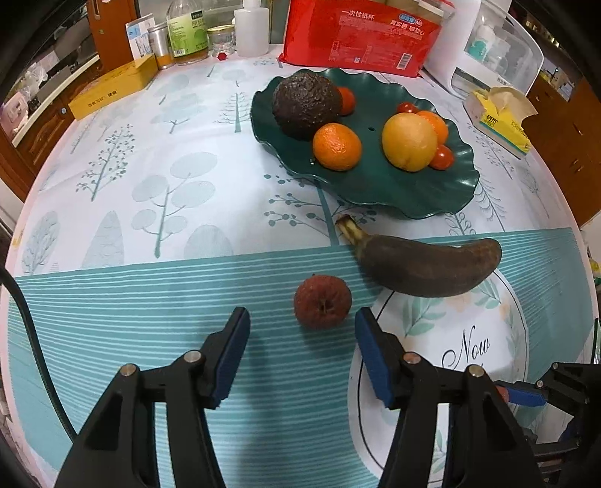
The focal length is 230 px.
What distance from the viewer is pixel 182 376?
0.064 m

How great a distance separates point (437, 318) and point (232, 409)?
0.149 metres

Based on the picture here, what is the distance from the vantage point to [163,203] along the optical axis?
16.1 centimetres

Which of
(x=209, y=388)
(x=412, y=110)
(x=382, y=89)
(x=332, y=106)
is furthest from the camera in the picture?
(x=382, y=89)

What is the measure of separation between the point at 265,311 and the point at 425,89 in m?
0.467

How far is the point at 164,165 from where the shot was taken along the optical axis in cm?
17.7

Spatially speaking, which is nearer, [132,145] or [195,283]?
[195,283]

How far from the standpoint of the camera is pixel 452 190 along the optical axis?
172mm

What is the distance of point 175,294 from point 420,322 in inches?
6.55

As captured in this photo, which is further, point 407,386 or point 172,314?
point 172,314

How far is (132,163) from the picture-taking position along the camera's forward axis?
178 mm

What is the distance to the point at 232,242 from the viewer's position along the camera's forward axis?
152 millimetres

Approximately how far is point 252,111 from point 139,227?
13.9 cm

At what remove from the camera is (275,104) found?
157mm

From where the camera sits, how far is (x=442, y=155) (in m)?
0.177

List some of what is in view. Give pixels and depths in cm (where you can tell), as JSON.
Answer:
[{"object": "red lychee", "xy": [322, 300], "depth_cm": 11.5}, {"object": "red pack", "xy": [360, 36]}, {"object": "yellow box", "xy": [112, 88]}]

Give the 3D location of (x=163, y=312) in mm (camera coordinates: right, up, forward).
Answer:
(-88, -38, 129)

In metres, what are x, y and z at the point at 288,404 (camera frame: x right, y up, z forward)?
(-0.006, -0.087, 0.114)
